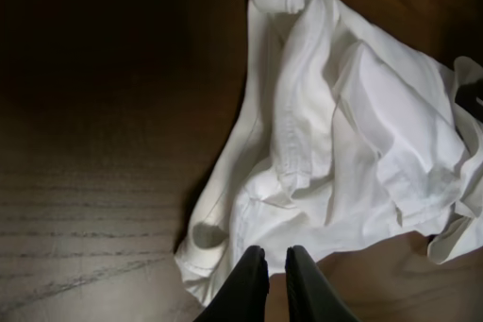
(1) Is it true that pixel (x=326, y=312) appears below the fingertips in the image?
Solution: Yes.
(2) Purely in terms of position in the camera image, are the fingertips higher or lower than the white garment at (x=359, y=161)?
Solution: Lower.
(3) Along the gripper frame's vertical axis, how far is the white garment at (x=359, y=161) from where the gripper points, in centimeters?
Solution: down: 2.2
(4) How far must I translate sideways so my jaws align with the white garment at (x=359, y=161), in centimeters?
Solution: right: 5.4
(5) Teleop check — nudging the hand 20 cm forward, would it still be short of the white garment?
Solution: No.
